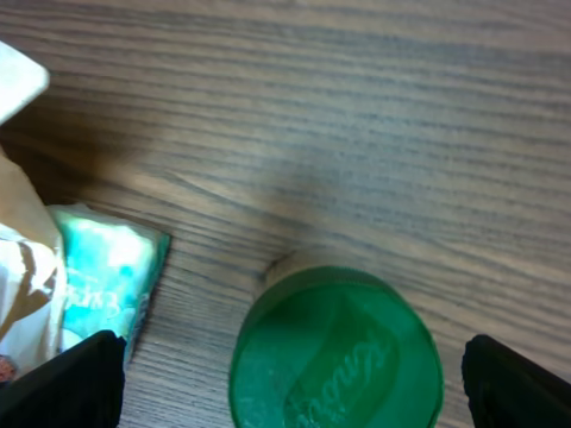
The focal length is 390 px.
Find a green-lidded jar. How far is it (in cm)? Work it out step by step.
Position in the image: (337, 367)
Opposite edges: (238, 339), (431, 339)
Span in pixels = 431 − 238 = 193 px
True span ≈ 5.6 cm
Distance = focal length × true span ÷ span in pixels = 390 × 5.6 ÷ 193 = 11.3 cm
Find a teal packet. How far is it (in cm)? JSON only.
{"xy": [114, 249], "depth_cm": 16.8}
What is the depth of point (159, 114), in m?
0.20
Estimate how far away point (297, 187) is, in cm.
19.9
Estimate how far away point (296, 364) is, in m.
0.11
